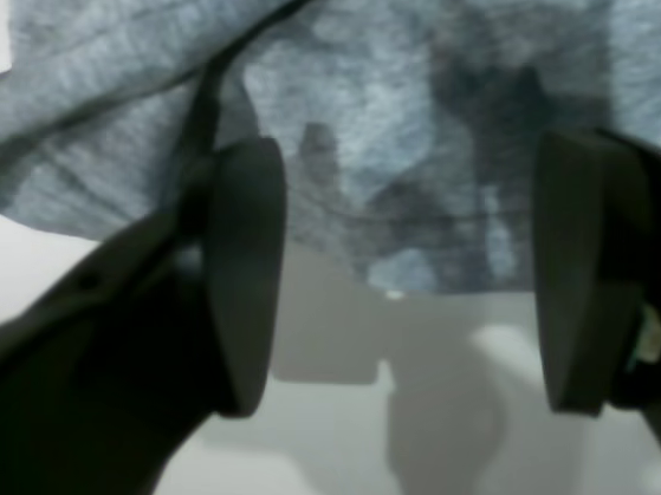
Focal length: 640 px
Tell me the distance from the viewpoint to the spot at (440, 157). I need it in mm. Around 141 millimeters.
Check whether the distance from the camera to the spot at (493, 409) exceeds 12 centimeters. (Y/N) Y
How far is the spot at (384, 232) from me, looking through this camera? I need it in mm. Estimated at 150 millimeters.
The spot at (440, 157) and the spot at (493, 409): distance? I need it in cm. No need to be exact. Straight line: 10 centimeters.
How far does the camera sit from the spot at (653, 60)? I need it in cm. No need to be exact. Around 13 centimeters.
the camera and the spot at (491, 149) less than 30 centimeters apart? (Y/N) Y
